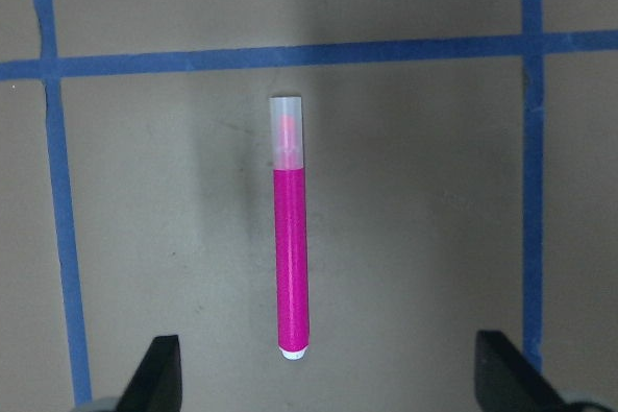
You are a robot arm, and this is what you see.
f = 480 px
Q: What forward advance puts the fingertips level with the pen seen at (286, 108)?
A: About 7.6 centimeters along the axis.
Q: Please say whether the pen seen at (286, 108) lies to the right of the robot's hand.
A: nope
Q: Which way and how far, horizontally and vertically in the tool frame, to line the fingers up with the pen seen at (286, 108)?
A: You'd move 1.3 centimeters to the left and 7.9 centimeters up.
